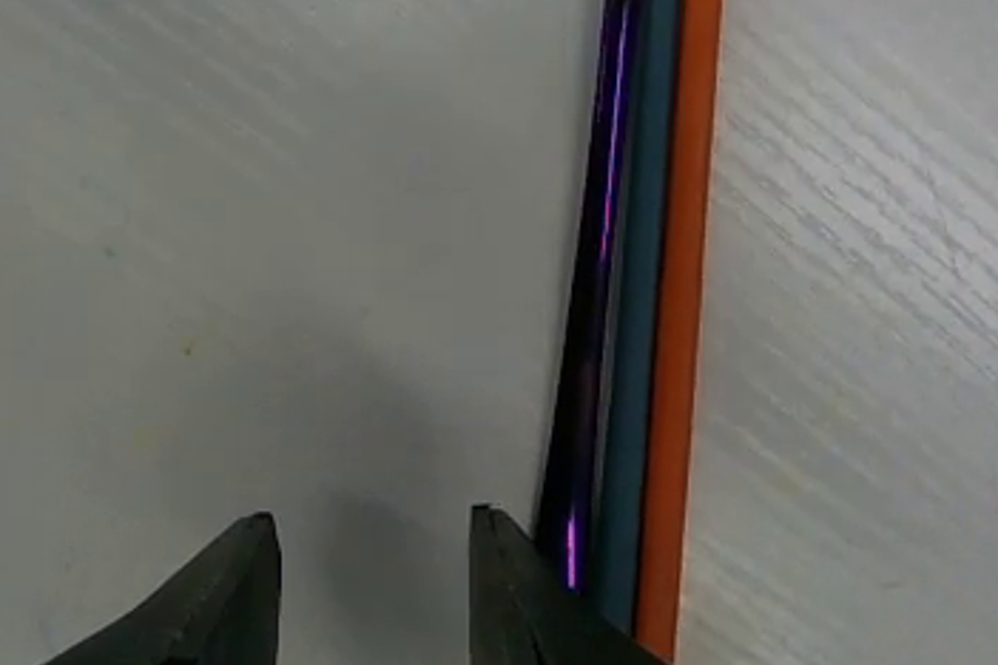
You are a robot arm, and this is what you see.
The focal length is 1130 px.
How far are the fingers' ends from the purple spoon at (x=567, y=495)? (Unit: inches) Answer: About 1.2 inches
